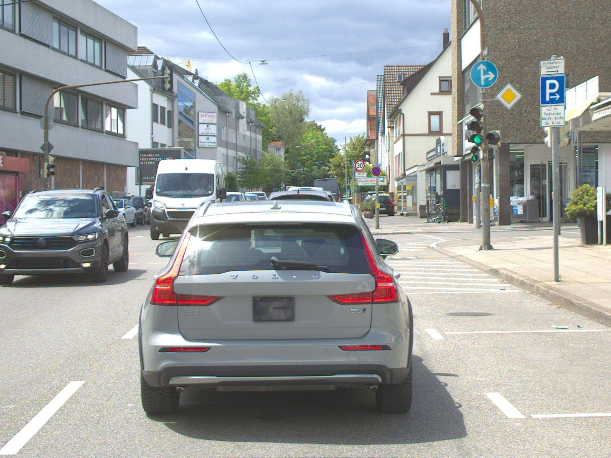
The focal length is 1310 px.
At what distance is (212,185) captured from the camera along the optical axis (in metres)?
41.2

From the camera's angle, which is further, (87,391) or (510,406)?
(87,391)

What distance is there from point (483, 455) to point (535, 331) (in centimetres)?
666

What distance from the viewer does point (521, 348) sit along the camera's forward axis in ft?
42.1

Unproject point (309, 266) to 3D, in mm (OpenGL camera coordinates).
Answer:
(33, -279, -9811)

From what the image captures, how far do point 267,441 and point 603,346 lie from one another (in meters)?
5.69

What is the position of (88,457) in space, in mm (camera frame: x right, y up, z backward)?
(-1297, -1353, -7824)

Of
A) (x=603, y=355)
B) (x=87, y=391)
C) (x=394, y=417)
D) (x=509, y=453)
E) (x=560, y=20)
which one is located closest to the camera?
(x=509, y=453)

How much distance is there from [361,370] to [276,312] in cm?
62

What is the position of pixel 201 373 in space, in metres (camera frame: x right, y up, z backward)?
(-0.63, -0.87, -7.94)

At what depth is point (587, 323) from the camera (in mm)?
15095

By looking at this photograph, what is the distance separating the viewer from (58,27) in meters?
65.2

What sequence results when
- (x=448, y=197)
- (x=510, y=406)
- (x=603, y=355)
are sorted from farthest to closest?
(x=448, y=197)
(x=603, y=355)
(x=510, y=406)

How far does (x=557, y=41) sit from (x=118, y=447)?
1553 inches

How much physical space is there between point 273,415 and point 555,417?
2001mm

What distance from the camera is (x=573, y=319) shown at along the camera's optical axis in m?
15.6

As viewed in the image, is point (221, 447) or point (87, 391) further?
point (87, 391)

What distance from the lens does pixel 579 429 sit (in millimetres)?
8577

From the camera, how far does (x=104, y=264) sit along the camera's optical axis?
839 inches

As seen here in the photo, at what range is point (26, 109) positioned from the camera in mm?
60918

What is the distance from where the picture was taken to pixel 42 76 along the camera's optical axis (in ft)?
204

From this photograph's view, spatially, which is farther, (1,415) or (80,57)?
(80,57)

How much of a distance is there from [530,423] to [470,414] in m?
0.50
